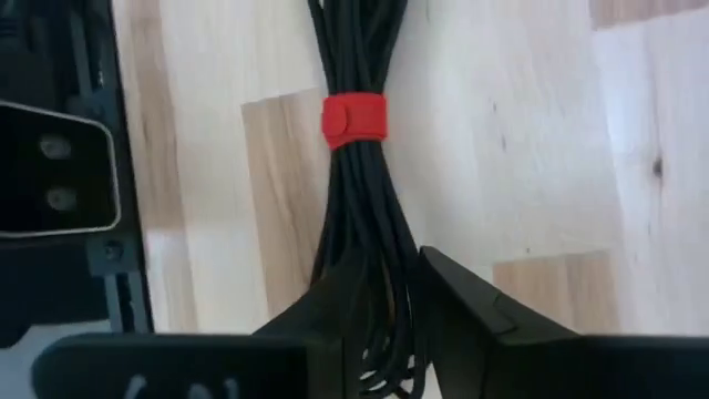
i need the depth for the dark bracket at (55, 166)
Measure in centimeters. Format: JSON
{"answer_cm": 12.9}
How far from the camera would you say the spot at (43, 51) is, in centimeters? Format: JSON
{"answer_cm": 14.2}
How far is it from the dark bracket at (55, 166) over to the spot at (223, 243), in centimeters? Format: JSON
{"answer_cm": 6.5}
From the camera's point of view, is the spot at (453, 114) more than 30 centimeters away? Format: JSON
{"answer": false}
